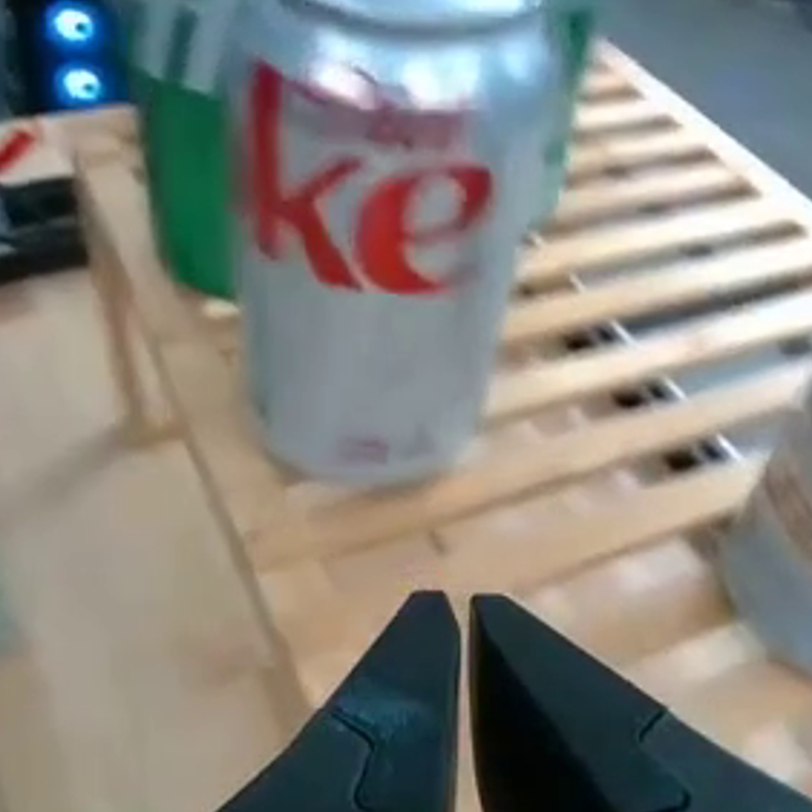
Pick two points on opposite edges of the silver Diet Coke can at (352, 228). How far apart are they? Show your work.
True size ≈ 5.9 cm
Edge pixels: (240, 228), (531, 228)
Apparent size = 531 - 240 = 291 px
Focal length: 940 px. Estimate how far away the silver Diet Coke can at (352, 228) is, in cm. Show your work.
Depth = focal length * true size / apparent size = 940 * 5.9 / 291 = 19.1 cm
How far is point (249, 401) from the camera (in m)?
0.27
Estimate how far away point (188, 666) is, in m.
0.40
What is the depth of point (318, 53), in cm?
16.2
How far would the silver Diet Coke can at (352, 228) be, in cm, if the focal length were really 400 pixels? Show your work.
Depth = focal length * true size / apparent size = 400 * 5.9 / 291 = 8.1 cm
